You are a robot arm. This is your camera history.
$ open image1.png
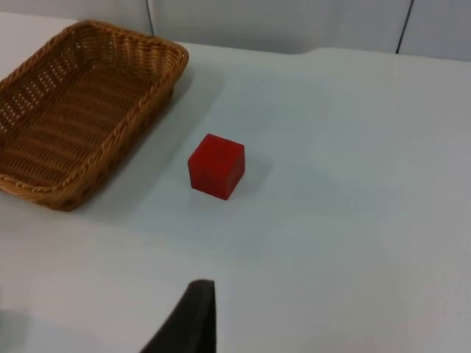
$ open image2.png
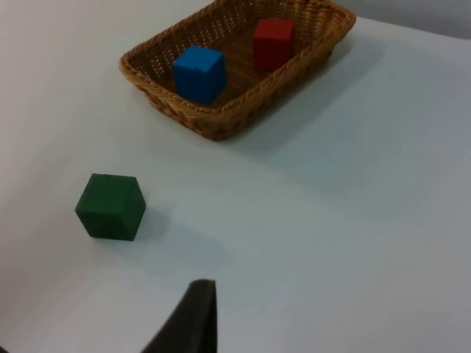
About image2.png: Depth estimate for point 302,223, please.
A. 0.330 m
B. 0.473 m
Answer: B
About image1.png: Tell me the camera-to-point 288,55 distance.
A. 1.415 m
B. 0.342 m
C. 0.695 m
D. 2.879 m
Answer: C
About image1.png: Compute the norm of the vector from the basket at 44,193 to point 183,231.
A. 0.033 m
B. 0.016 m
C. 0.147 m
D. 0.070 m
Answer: C
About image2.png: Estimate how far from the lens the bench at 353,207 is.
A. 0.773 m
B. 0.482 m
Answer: B
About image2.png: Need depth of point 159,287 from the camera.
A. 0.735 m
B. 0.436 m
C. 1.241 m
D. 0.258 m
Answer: B
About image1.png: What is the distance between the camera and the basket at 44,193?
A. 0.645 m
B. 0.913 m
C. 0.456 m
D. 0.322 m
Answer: C
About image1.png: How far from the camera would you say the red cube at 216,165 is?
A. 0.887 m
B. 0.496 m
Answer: B
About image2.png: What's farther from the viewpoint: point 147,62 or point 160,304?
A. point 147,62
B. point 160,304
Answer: A
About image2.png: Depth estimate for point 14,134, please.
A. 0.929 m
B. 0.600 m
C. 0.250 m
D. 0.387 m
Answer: B
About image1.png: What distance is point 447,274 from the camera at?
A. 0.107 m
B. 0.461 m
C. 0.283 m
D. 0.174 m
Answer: B
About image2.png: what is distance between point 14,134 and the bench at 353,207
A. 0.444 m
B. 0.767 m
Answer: A
